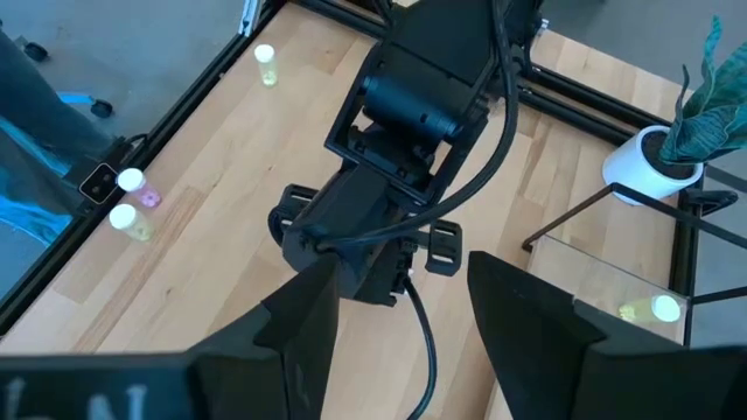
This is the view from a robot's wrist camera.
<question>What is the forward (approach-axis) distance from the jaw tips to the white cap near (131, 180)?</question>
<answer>31.8 cm</answer>
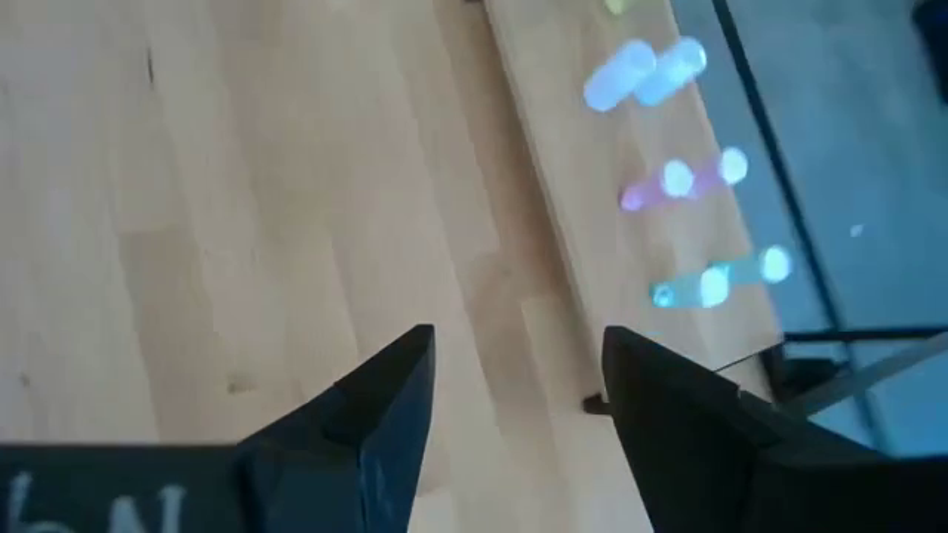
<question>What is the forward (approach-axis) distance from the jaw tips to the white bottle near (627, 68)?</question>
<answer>31.7 cm</answer>
